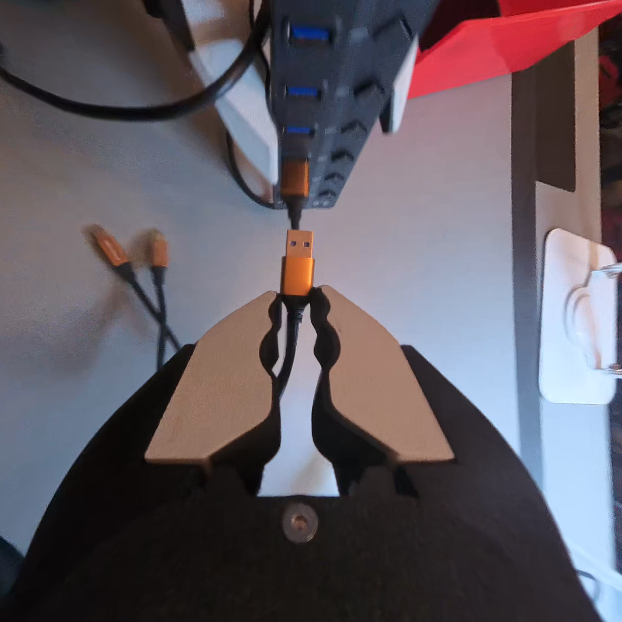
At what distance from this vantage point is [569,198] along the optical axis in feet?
1.396

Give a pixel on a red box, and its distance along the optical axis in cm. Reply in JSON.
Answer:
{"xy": [544, 17], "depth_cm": 23.6}

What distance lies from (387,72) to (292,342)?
0.373ft

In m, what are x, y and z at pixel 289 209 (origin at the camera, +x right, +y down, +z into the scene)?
(-0.012, -0.054, 0.156)

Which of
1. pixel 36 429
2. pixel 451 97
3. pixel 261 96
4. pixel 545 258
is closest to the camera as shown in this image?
pixel 261 96

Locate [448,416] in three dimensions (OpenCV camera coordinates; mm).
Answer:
(33, 25, 73)

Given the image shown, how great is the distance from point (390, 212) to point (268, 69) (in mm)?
209

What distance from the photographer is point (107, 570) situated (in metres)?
0.043

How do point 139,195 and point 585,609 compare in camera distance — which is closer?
point 585,609

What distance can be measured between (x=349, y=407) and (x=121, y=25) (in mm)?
295

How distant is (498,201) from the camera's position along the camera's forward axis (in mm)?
364

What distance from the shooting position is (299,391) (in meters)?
0.250

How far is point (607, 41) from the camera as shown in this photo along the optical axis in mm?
1434

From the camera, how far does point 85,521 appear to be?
5.1 centimetres

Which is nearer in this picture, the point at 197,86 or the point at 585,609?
the point at 585,609

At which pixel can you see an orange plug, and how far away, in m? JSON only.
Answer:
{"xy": [297, 266], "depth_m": 0.135}

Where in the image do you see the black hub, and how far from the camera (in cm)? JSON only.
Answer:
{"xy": [333, 86], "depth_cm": 10.9}

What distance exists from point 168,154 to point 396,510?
25.1 centimetres

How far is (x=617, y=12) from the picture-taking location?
31.0cm

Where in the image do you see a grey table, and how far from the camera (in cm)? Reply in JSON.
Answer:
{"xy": [425, 266], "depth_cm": 31.3}

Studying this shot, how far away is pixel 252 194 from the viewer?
238 mm
